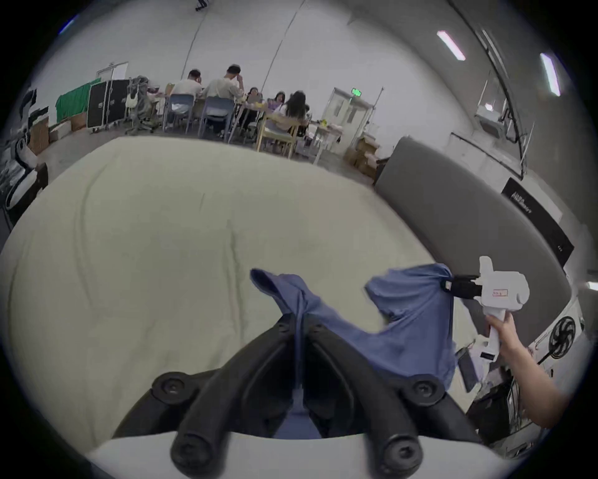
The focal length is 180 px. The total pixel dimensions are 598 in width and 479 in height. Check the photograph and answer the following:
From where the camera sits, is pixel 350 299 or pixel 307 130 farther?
pixel 307 130

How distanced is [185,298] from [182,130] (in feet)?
13.46

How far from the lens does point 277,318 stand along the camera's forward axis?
0.978ft

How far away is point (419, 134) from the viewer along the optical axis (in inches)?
219.00

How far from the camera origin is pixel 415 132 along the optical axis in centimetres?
549.9

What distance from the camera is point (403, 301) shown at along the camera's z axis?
1.374 ft

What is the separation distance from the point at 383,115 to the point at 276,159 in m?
6.56

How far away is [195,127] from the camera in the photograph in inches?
112.12

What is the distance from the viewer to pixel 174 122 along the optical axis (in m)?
2.42

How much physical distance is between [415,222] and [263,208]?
91.8 centimetres

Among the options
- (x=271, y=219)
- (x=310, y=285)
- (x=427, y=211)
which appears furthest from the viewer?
(x=427, y=211)

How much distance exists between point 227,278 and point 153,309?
0.15 meters

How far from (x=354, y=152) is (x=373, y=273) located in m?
5.82

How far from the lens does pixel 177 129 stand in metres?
2.72

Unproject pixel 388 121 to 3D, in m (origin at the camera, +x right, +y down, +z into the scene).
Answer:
(3.347, -4.467, 5.150)

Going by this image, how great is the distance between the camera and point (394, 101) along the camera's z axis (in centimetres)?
457.6

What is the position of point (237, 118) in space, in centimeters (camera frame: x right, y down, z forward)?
(-109.2, -215.9, 256.1)

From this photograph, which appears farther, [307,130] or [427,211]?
[307,130]

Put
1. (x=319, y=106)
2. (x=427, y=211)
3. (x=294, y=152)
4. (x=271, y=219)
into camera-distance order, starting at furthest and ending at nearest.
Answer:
(x=319, y=106)
(x=294, y=152)
(x=427, y=211)
(x=271, y=219)

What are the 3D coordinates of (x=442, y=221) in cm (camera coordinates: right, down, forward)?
(78.3, -10.5, 76.4)

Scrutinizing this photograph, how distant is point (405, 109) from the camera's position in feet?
15.66

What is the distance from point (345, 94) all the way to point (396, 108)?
2.14 m

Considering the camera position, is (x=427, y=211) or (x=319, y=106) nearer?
(x=427, y=211)
